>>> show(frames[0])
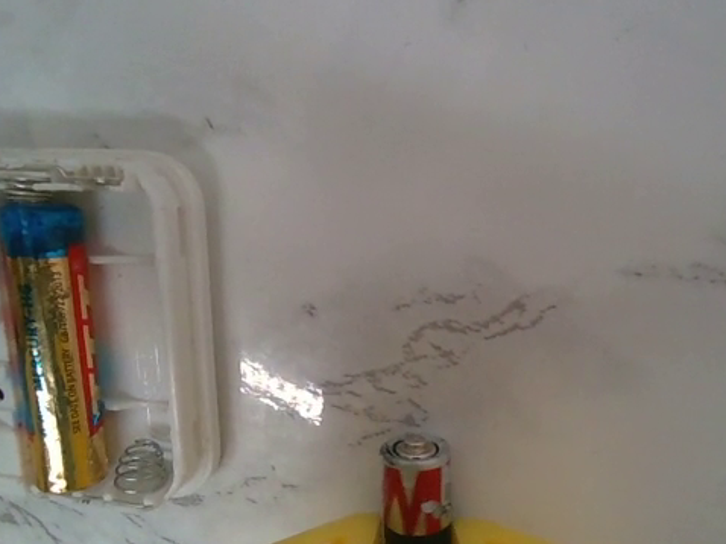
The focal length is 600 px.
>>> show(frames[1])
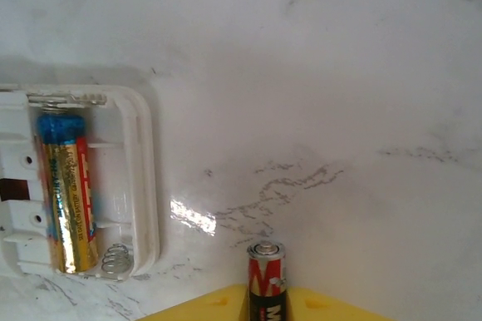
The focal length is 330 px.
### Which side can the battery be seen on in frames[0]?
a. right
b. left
b. left

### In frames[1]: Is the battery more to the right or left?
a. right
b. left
b. left

